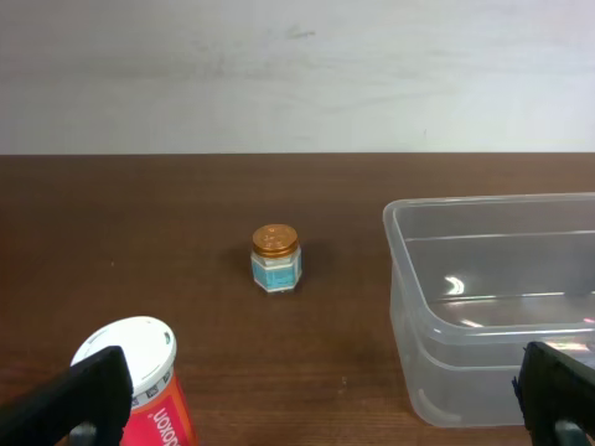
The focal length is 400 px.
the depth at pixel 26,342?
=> 32.9 centimetres.
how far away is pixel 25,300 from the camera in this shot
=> 37.1 centimetres.
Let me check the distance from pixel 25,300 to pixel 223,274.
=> 17.3 centimetres.
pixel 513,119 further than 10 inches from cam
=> Yes.
